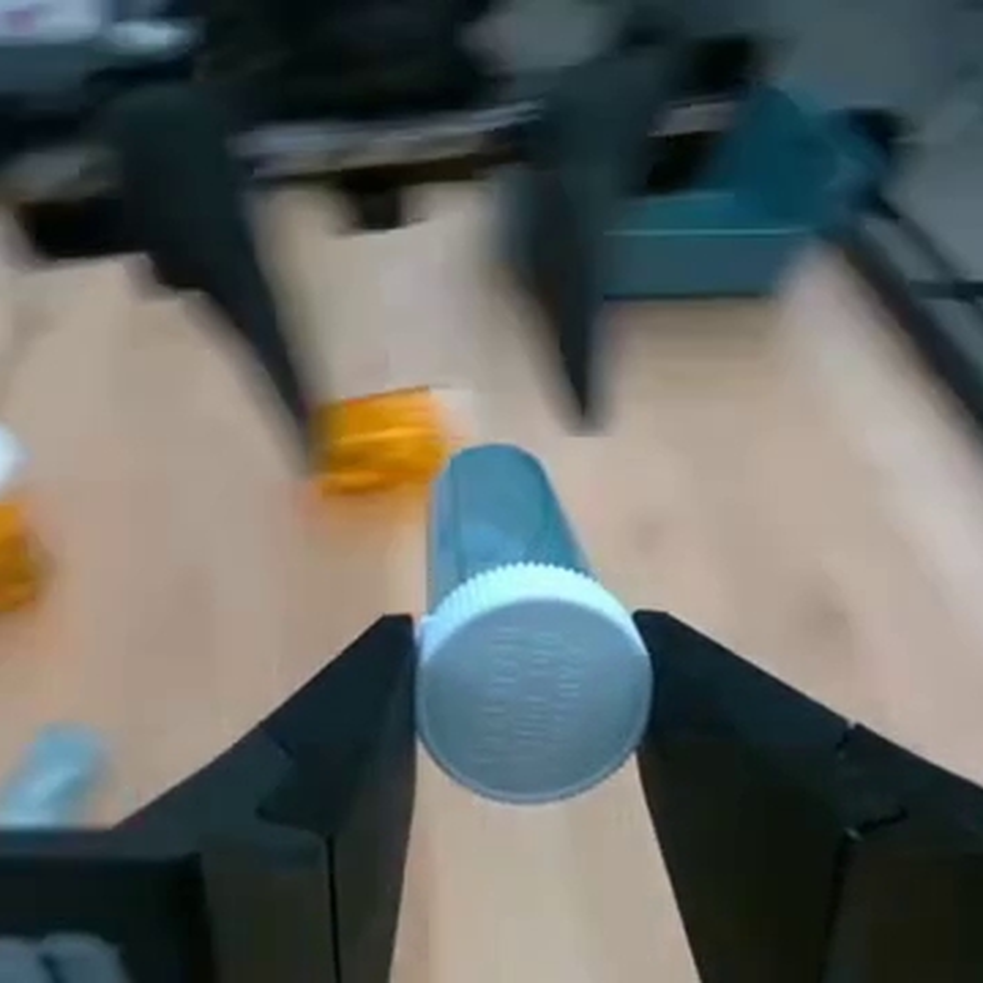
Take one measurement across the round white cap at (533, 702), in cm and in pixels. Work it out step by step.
Physical size ≈ 2.6 cm
Edges: (533, 566), (533, 801)
Apparent size = 801 − 566 = 235 px
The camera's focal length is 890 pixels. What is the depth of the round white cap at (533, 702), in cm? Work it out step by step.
Depth = focal length × physical size / apparent size = 890 × 2.6 / 235 = 9.8 cm
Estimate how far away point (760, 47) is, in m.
0.198
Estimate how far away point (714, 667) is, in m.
0.088
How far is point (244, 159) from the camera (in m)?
0.181
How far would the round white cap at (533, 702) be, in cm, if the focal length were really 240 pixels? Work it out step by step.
Depth = focal length × physical size / apparent size = 240 × 2.6 / 235 = 2.7 cm
